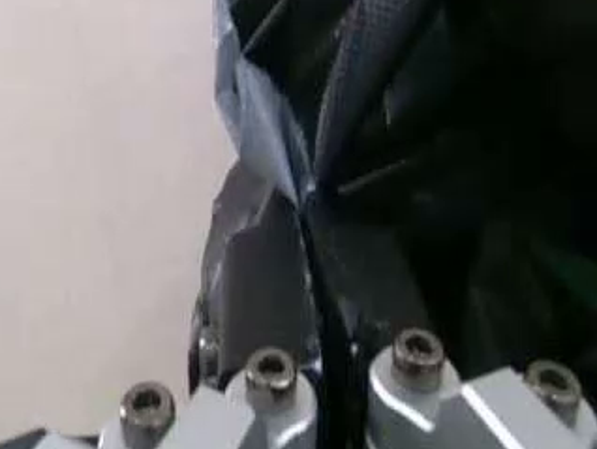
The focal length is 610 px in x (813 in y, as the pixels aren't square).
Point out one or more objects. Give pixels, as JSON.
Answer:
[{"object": "bag", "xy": [577, 89]}]

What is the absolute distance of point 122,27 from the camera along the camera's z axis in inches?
15.39

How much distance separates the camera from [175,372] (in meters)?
0.419

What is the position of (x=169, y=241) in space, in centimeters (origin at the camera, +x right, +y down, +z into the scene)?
(-8.8, 0.8, 40.4)

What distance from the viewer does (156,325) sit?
419 mm

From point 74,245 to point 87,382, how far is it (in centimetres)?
8.0

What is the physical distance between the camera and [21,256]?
0.455m

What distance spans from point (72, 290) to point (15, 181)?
0.077 m

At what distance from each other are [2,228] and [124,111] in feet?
0.460

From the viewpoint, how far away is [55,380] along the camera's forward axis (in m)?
0.462

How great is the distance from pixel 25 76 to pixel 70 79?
0.137 feet

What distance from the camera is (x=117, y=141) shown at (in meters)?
0.407

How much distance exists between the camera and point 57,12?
407mm

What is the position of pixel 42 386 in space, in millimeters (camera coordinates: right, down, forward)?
(-205, 97, 469)

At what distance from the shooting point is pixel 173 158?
39.3cm
